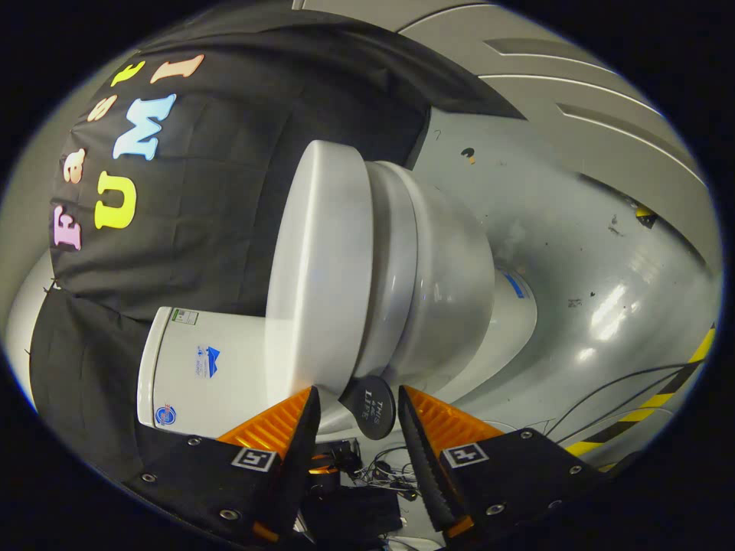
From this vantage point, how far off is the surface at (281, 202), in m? ~0.927 metres
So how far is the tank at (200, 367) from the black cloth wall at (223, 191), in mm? ~797 millimetres
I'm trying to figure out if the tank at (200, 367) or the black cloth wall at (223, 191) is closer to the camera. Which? The tank
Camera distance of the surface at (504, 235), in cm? ~54.5 centimetres
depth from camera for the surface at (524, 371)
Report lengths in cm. ~42.0 centimetres
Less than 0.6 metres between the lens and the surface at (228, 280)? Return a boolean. False
